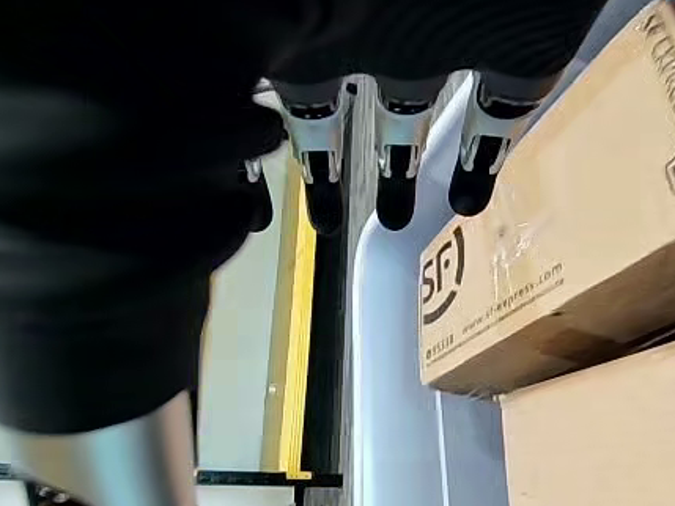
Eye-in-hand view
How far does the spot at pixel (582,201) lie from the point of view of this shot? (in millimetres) 272 millimetres
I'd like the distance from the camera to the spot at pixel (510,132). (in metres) 0.130 metres
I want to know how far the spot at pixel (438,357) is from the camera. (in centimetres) 38.6 centimetres
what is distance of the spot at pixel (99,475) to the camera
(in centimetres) 6.7 centimetres
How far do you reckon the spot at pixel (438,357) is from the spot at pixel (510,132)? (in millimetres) 283 millimetres
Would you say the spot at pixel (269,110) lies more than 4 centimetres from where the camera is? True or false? True
